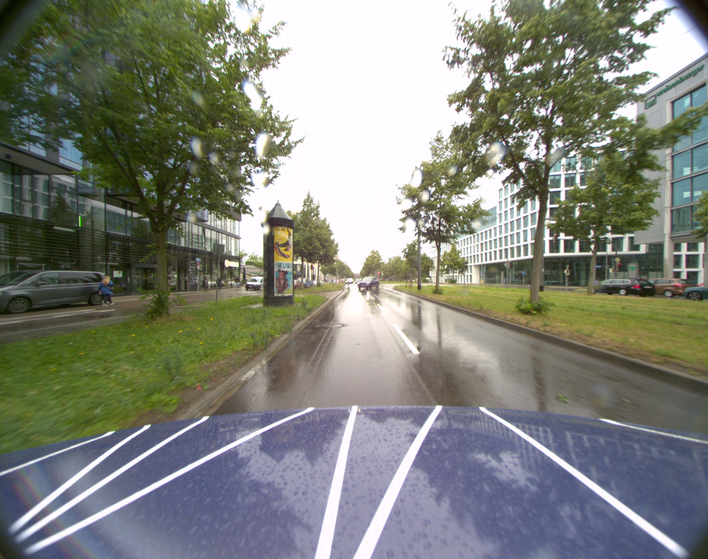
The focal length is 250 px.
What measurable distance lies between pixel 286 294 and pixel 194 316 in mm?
3992

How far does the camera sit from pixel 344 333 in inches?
284

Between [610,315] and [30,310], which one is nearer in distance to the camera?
[610,315]

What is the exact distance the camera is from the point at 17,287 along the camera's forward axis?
10699mm

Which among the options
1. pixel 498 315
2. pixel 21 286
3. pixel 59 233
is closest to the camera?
pixel 498 315

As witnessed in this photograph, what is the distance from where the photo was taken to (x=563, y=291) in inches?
850

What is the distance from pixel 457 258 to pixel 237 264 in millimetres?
57574

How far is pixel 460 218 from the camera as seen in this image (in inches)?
604

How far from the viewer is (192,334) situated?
6563mm

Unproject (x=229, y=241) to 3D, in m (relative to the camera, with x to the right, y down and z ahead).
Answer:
(-19.14, -6.24, 37.78)

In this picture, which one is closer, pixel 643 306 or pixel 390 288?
pixel 643 306

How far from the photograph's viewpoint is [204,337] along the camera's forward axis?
589cm

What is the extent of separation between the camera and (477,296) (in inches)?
678

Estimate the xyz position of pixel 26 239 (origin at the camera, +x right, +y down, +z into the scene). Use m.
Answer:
(-18.92, -2.45, 14.31)

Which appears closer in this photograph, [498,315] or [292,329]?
[292,329]

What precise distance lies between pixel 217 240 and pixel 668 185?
2365 inches

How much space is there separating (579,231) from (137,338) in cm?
2556

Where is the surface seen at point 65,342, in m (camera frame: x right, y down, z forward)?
(-6.50, 1.35, 5.57)

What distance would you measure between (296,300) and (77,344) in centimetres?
987

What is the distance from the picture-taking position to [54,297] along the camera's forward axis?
38.6ft

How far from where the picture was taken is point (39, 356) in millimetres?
4769

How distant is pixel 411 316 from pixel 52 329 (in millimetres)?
12500

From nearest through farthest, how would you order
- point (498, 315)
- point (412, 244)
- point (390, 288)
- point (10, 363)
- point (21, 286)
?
point (10, 363)
point (498, 315)
point (21, 286)
point (412, 244)
point (390, 288)
